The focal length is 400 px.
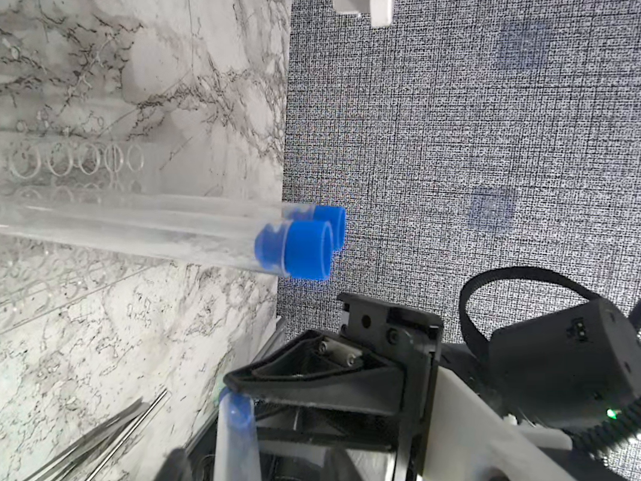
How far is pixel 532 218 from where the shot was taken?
69.3 cm

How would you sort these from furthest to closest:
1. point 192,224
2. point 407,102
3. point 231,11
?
1. point 407,102
2. point 231,11
3. point 192,224

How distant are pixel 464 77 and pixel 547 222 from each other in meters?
0.248

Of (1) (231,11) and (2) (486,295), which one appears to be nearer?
(1) (231,11)

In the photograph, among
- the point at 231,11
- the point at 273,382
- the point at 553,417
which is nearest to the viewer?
the point at 273,382

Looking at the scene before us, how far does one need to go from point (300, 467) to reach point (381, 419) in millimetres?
47

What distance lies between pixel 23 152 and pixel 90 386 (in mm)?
147

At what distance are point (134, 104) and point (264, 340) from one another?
0.459m

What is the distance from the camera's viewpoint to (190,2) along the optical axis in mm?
332

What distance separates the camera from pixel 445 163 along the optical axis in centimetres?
70.2

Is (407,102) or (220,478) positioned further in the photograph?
(407,102)

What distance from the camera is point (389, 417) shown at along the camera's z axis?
0.651 ft

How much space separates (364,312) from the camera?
22.7 centimetres

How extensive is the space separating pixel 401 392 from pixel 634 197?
64.0cm

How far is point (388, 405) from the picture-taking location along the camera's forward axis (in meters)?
0.192

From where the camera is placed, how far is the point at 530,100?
0.671m

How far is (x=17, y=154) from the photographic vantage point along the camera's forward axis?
17.8 centimetres

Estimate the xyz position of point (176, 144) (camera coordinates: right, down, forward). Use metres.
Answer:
(-0.124, -0.077, 0.329)

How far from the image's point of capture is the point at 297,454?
17.6 centimetres

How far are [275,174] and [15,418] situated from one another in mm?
493

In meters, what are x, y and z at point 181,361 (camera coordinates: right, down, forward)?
(-0.135, 0.109, 0.369)

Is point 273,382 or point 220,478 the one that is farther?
point 273,382

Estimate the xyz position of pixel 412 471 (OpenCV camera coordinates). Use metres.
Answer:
(0.042, 0.104, 0.204)
